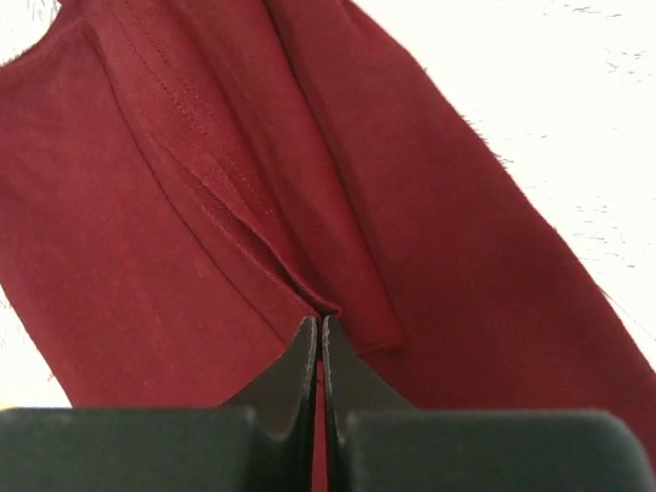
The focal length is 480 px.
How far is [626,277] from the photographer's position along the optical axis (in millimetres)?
163

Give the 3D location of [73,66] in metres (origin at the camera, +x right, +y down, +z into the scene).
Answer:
(-0.131, -0.092, 0.246)

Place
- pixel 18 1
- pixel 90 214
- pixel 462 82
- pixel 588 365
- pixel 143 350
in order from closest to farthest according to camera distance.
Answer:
pixel 588 365, pixel 462 82, pixel 143 350, pixel 90 214, pixel 18 1

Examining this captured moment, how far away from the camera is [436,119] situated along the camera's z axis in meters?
0.18

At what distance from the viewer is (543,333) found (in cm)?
16.3

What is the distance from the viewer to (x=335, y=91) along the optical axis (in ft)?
0.64

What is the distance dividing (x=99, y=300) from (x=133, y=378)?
0.04 metres

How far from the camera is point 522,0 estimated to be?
0.18 metres

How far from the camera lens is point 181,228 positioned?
0.22 meters

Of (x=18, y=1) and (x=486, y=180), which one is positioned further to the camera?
(x=18, y=1)

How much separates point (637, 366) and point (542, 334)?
2.9cm

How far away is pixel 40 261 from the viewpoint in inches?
9.18

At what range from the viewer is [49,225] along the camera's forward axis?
239 millimetres

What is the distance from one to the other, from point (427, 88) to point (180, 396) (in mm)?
163

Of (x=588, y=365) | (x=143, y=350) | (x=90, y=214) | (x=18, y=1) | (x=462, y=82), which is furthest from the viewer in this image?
(x=18, y=1)

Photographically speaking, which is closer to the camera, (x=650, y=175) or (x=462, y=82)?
(x=650, y=175)

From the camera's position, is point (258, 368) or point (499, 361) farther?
point (258, 368)

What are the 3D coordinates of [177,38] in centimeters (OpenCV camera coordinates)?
(-6.7, -9.3, 21.6)

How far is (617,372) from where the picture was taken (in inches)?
6.03

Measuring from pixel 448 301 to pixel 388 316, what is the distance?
23 mm

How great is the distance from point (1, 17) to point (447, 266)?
298 mm

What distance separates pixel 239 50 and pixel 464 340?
0.15 m

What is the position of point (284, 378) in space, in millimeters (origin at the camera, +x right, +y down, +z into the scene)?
(-9, 26, 94)
